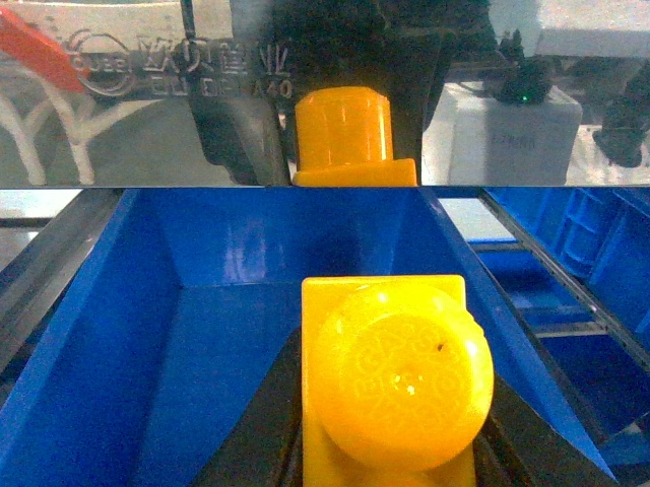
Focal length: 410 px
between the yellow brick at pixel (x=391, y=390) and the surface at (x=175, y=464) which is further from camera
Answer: The surface at (x=175, y=464) is further.
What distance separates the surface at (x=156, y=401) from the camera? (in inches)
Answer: 17.8 in.
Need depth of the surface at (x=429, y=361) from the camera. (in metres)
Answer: It's about 0.061 m away.
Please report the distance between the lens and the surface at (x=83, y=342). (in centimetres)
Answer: 31.7 cm from the camera.
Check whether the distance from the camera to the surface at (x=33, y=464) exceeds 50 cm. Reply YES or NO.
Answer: NO.
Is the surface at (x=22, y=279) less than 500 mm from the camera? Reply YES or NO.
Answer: NO.
